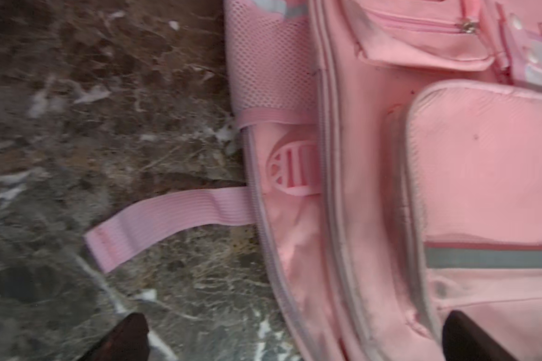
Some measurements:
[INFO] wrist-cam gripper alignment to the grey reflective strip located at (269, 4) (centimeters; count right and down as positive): [-1.4, -7.4]
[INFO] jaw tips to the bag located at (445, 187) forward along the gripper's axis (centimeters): 7.9
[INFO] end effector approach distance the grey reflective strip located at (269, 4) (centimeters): 18.5
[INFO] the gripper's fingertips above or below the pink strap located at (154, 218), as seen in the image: below
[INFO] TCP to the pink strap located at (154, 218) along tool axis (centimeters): 8.6
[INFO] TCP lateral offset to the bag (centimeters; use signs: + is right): 8.4
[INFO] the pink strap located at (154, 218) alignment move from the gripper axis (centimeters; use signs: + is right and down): [-7.8, 2.7]
